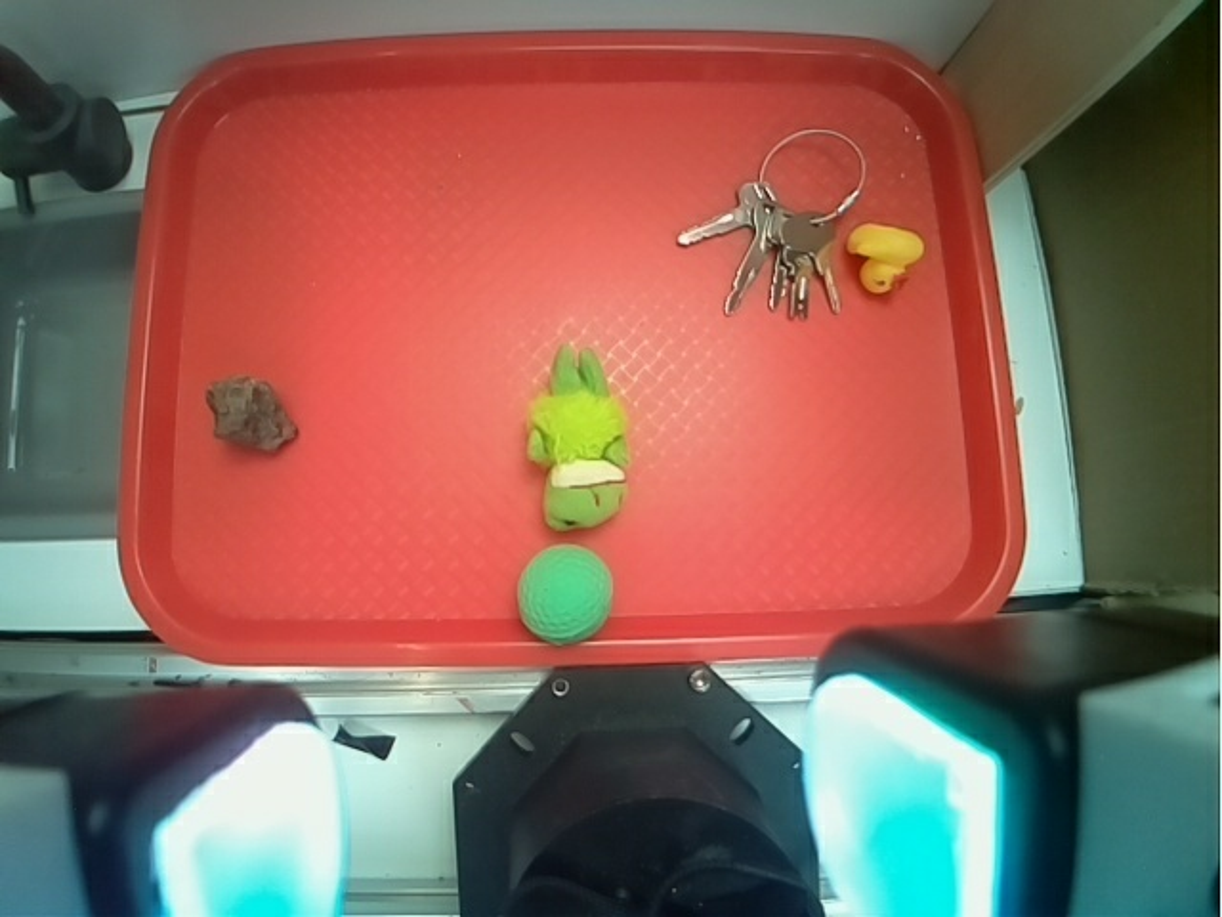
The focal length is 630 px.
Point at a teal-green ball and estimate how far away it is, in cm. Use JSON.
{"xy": [566, 591], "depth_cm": 25.5}
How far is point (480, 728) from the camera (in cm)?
27.7
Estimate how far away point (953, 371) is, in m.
0.295
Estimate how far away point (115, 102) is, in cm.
30.9
